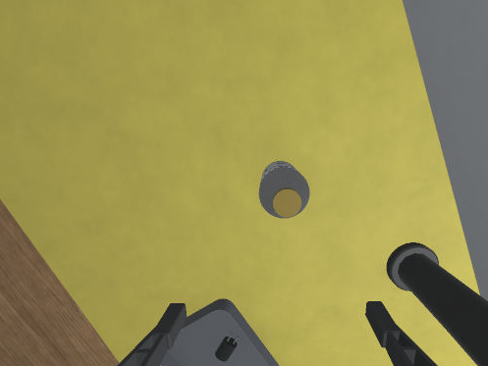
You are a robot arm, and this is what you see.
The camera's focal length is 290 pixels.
Query: lateral offset of pixel (374,103) from the gripper fingers? Roughly is fine.
Result: right: 158 mm
Query: Distance from the end of the fingers to the bottle at pixel (285,196), please. Roughly is fine.
Result: 195 mm
Query: Before grasping, in my camera's picture, do I need to go up or down to point straight at pixel (374,103)?
Result: up
Query: Where is pixel (202,219) left-right relative to the gripper fingers, and how far? Roughly is fine.
Result: left: 127 mm
Query: Tell me the sideways offset of pixel (296,225) relative to the end effector. Roughly is fine.
Result: right: 36 mm
Query: In the direction the gripper is pointing, how far off is pixel (296,225)? Roughly is fine.
Result: 390 mm
